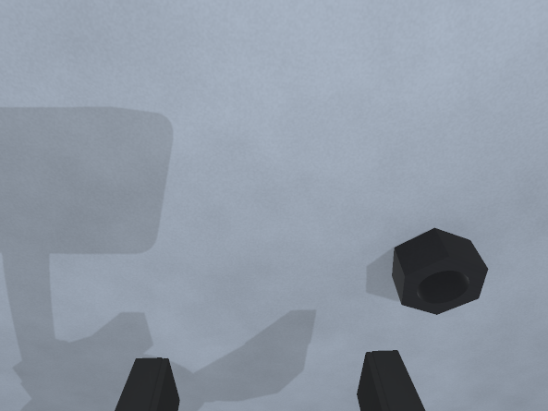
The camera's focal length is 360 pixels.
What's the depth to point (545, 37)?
~3.4 in
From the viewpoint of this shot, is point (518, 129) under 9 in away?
yes
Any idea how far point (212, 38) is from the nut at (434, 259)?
~3.6 in
